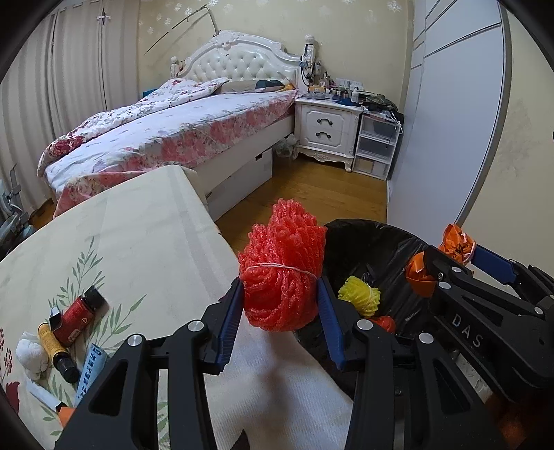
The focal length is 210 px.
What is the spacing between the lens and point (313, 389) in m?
0.109

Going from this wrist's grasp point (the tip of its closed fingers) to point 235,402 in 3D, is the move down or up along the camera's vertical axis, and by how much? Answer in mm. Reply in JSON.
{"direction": "down", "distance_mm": 73}

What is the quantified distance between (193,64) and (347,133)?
6.638 feet

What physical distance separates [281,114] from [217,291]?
1482mm

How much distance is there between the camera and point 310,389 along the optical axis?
109 mm

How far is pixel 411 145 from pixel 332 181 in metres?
0.699

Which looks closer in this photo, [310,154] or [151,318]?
[151,318]

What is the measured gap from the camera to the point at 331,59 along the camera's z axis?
1425mm

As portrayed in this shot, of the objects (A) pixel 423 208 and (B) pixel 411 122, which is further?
(B) pixel 411 122

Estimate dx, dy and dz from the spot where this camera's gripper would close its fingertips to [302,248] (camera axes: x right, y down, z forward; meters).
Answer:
(0.012, -0.027, -0.019)

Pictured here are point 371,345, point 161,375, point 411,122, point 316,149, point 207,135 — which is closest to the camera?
point 371,345

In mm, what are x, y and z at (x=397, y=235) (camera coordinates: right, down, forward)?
(199, 4, 324)

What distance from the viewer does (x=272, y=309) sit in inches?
3.97

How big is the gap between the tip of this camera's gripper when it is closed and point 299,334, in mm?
109

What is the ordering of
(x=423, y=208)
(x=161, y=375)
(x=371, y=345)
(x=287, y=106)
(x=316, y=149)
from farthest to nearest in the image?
1. (x=316, y=149)
2. (x=287, y=106)
3. (x=423, y=208)
4. (x=161, y=375)
5. (x=371, y=345)

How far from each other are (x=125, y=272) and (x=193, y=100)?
5.772ft

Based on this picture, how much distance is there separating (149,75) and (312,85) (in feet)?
8.100

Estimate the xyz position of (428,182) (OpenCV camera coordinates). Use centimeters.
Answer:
(50.8, -17.0, 58.3)

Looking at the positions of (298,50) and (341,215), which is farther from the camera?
(298,50)

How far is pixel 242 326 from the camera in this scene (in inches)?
5.61

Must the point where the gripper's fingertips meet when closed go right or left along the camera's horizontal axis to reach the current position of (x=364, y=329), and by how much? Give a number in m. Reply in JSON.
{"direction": "right", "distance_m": 0.032}

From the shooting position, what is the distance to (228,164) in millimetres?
1041

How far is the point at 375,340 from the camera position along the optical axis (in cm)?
6.3

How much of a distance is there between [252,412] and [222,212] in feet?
3.859

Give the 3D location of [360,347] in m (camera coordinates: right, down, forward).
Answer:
(0.029, 0.041, 0.065)

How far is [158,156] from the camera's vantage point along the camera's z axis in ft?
2.030

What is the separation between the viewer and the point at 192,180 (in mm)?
407
